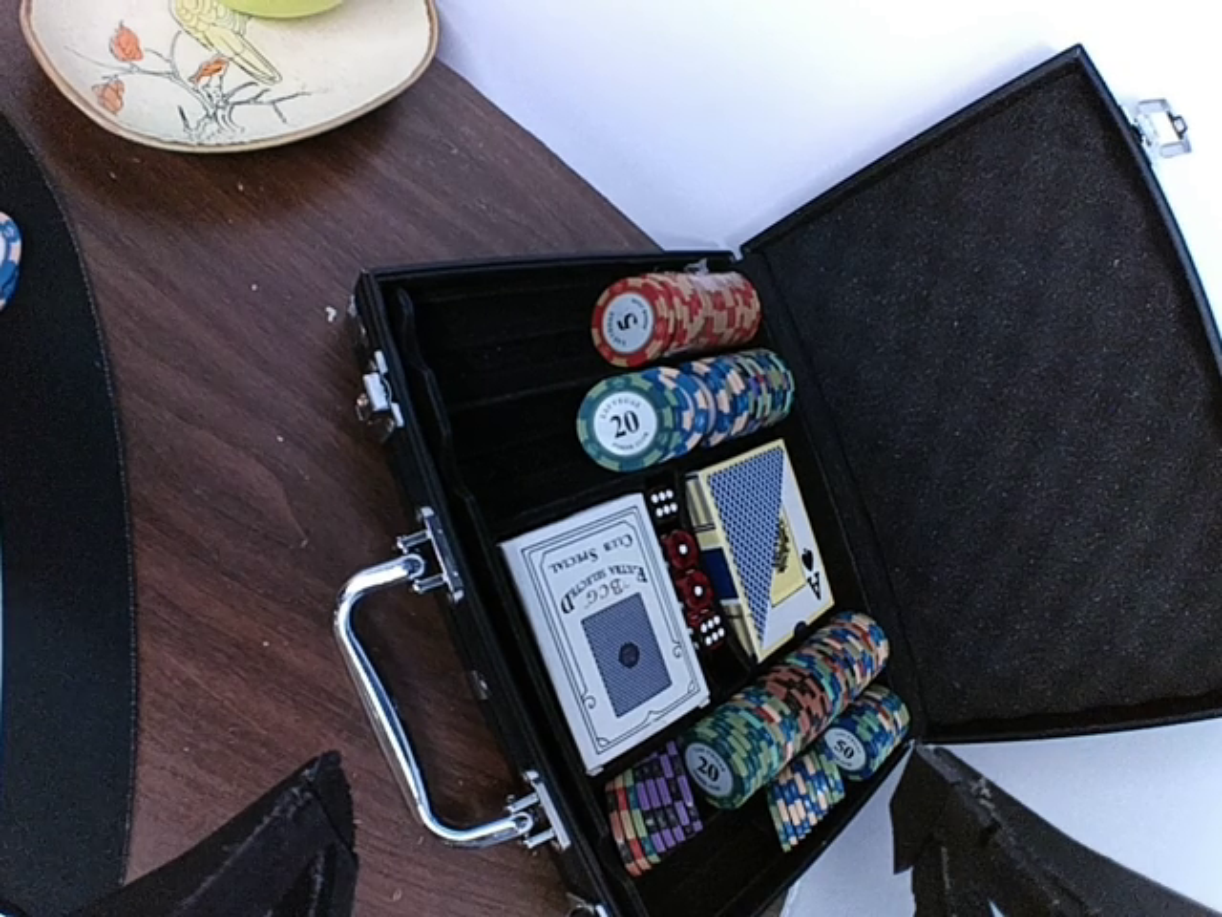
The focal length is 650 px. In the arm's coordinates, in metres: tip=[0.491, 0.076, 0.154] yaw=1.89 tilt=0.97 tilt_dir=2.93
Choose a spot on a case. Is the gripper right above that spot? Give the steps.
Case: pixel (986, 310)
Going straight down, the gripper lands at: (397, 744)
Error right in the image ≈ 0.197 m
Error up in the image ≈ 0.168 m
Image right, in the arm's axes = (cos(yaw), sin(yaw)) = (cos(1.89), sin(1.89)) = (-0.314, 0.949)
Image up, in the arm's axes = (-sin(yaw), cos(yaw)) = (-0.949, -0.314)
Move = error right * image right + error up * image up = 0.197 * (-0.314, 0.949) + 0.168 * (-0.949, -0.314) = (-0.221, 0.134) m
New position = tip + move = (0.491, 0.076) + (-0.221, 0.134) = (0.270, 0.210) m
Distance to move = sqrt((-0.221)^2 + 0.134^2) = 0.258 m
Lined up (within 0.02 m)? 0.258 >= 0.02, so no
